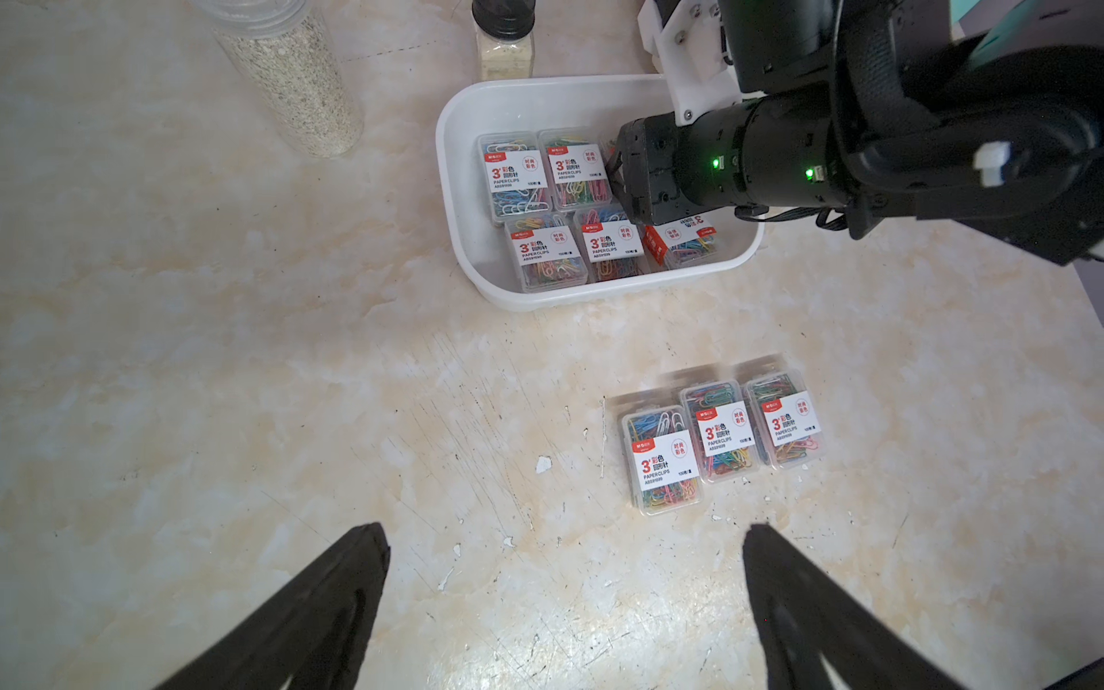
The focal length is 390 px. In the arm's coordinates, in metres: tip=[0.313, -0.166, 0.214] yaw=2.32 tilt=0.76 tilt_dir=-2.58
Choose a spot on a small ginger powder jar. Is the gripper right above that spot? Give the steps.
Small ginger powder jar: at (503, 35)
Where the gripper would land: (507, 485)
Error right in the image ≈ -0.017 m
Error up in the image ≈ 0.275 m
Image right, in the arm's axes = (cos(yaw), sin(yaw)) = (cos(2.32), sin(2.32)) = (-0.681, 0.732)
Image up, in the arm's axes = (-sin(yaw), cos(yaw)) = (-0.732, -0.681)
Move = error right * image right + error up * image up = -0.017 * (-0.681, 0.732) + 0.275 * (-0.732, -0.681) = (-0.190, -0.200) m
Target = tip + move = (0.313, -0.166) + (-0.190, -0.200) = (0.123, -0.366) m
Distance to move = sqrt((-0.190)^2 + (-0.200)^2) = 0.276 m
Lined up (within 0.02 m)? 0.276 >= 0.02, so no
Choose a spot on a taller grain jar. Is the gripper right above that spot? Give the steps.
Taller grain jar: at (292, 77)
Where the gripper would land: (507, 485)
Error right in the image ≈ -0.149 m
Error up in the image ≈ 0.238 m
Image right, in the arm's axes = (cos(yaw), sin(yaw)) = (cos(2.32), sin(2.32)) = (-0.681, 0.732)
Image up, in the arm's axes = (-sin(yaw), cos(yaw)) = (-0.732, -0.681)
Move = error right * image right + error up * image up = -0.149 * (-0.681, 0.732) + 0.238 * (-0.732, -0.681) = (-0.073, -0.271) m
Target = tip + move = (0.313, -0.166) + (-0.073, -0.271) = (0.240, -0.437) m
Distance to move = sqrt((-0.073)^2 + (-0.271)^2) = 0.281 m
Lined up (within 0.02 m)? 0.281 >= 0.02, so no
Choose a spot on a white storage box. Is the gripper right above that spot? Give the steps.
White storage box: at (445, 180)
Where the gripper would land: (507, 485)
Error right in the image ≈ -0.052 m
Error up in the image ≈ 0.186 m
Image right, in the arm's axes = (cos(yaw), sin(yaw)) = (cos(2.32), sin(2.32)) = (-0.681, 0.732)
Image up, in the arm's axes = (-sin(yaw), cos(yaw)) = (-0.732, -0.681)
Move = error right * image right + error up * image up = -0.052 * (-0.681, 0.732) + 0.186 * (-0.732, -0.681) = (-0.101, -0.165) m
Target = tip + move = (0.313, -0.166) + (-0.101, -0.165) = (0.212, -0.331) m
Distance to move = sqrt((-0.101)^2 + (-0.165)^2) = 0.193 m
Lined up (within 0.02 m)? 0.193 >= 0.02, so no
